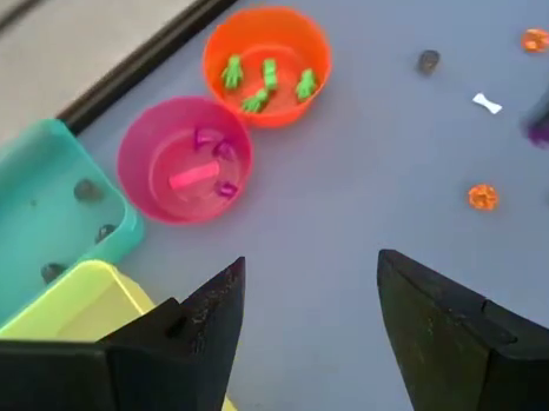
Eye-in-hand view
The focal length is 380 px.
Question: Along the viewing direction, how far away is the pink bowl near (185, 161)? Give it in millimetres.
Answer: 371

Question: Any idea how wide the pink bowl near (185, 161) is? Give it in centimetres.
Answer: 12

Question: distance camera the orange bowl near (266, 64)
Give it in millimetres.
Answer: 381

